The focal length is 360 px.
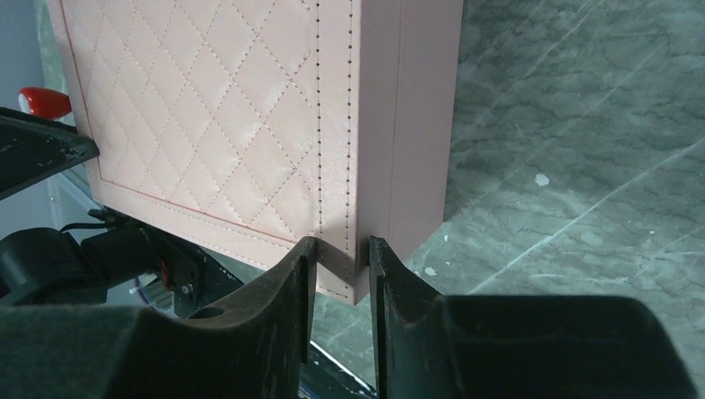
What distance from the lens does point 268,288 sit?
8.9 cm

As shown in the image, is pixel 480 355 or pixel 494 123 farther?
pixel 494 123

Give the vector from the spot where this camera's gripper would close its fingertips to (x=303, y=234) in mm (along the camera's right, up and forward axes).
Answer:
(-18, 3, 6)

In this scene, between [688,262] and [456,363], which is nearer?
[456,363]

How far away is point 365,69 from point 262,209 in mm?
79

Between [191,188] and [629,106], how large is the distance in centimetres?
22.0

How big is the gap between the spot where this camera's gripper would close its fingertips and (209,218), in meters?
0.083

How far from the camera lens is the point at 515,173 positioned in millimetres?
202

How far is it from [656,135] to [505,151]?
6.7cm

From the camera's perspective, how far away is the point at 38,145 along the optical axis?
217 mm

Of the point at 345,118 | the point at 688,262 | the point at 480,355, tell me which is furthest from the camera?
the point at 688,262

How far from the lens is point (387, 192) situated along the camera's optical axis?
6.11 inches

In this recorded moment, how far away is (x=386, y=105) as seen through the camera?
13.9cm

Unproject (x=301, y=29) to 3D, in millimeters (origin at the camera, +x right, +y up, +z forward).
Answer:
(-20, 60, 127)

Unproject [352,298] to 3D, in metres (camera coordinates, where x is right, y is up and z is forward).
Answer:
(-0.003, -0.041, 0.148)

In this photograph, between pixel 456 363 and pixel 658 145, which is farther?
pixel 658 145

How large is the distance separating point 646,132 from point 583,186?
36mm

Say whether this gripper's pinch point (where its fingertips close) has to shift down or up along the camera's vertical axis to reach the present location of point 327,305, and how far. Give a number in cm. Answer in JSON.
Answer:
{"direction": "down", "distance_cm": 7.5}

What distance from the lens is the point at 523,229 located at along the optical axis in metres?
0.208

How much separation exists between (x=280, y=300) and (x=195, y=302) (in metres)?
0.390

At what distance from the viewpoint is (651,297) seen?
183mm

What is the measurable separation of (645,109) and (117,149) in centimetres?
29.0

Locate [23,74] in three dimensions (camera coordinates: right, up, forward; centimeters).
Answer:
(-46.2, 17.0, 49.2)

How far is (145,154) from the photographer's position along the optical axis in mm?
208

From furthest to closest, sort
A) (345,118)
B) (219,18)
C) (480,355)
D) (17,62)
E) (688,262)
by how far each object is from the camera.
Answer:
(17,62) > (688,262) > (219,18) > (345,118) > (480,355)

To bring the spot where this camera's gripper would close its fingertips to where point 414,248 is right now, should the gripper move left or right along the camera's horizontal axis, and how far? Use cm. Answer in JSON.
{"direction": "right", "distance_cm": 3.5}

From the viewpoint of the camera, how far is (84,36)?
208 mm
